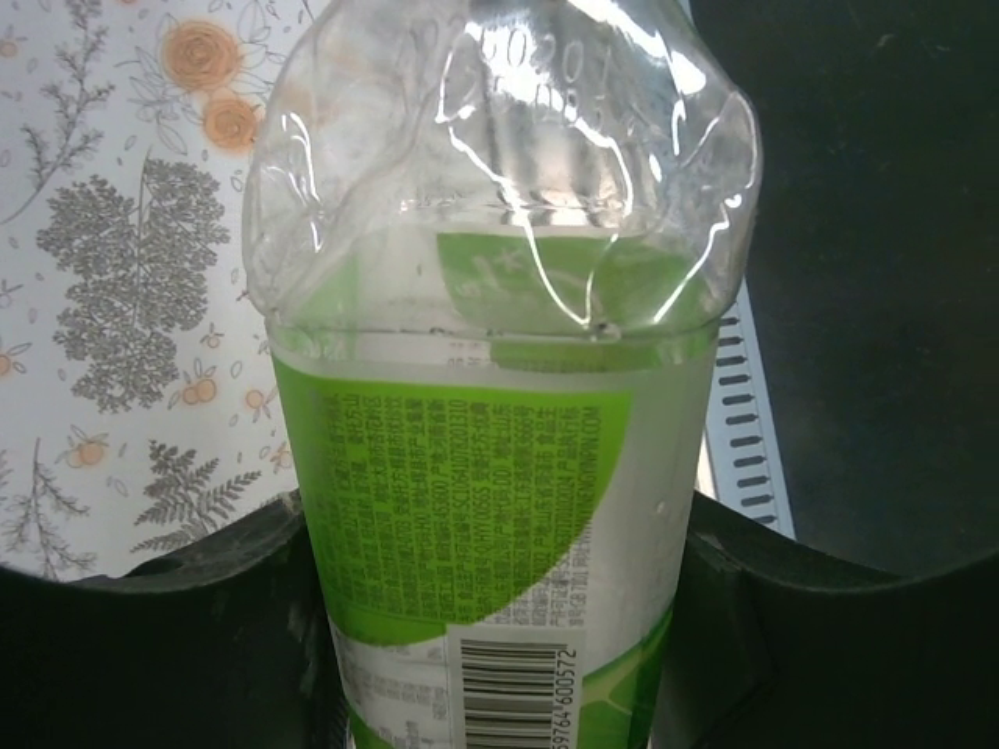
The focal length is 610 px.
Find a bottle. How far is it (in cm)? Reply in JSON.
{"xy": [465, 266], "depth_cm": 5.9}
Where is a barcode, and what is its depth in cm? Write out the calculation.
Pixel: (519, 695)
Edge pixels: (459, 692), (578, 692)
Size in pixels = 578 - 459 = 119 px
Physical size ≈ 1.5 cm
Depth = focal length · physical size / size in pixels = 610 · 1.5 / 119 = 7.7 cm
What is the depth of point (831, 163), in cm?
36.2
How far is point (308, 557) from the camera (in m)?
0.09
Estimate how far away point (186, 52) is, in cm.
32.2
